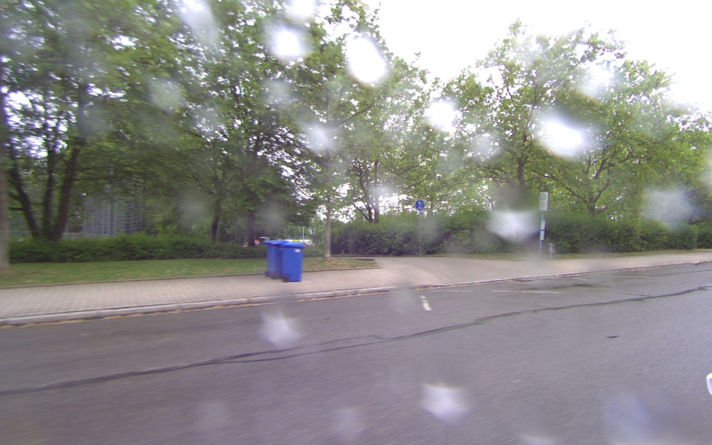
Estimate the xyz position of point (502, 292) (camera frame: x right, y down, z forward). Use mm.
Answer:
(3544, 1635, 9334)

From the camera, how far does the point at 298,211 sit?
1767cm

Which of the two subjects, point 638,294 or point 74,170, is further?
point 74,170

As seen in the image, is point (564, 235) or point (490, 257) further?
point (564, 235)

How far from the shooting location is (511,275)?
42.6 ft

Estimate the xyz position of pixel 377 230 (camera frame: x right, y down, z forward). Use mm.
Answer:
(1341, 469, 23850)

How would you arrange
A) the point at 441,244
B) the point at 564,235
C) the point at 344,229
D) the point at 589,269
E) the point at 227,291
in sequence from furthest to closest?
1. the point at 344,229
2. the point at 564,235
3. the point at 441,244
4. the point at 589,269
5. the point at 227,291

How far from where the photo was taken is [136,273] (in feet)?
33.9

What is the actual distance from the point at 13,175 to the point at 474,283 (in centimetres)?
1474

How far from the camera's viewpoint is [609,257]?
1998 centimetres

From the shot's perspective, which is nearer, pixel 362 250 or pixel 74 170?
pixel 74 170

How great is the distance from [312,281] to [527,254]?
13.5 metres

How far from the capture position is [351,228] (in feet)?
85.0

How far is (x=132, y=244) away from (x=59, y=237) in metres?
2.40

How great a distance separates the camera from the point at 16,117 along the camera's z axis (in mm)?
13608

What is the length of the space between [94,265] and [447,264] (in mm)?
11933

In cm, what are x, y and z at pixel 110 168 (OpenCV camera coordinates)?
(-833, -175, 1300)

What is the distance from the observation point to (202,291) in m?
8.70

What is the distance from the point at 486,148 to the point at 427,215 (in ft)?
14.6

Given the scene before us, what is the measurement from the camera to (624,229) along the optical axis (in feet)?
85.7

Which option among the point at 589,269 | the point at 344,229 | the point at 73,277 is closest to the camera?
the point at 73,277

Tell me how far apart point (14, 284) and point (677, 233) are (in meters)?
40.2

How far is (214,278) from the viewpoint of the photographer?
10319mm
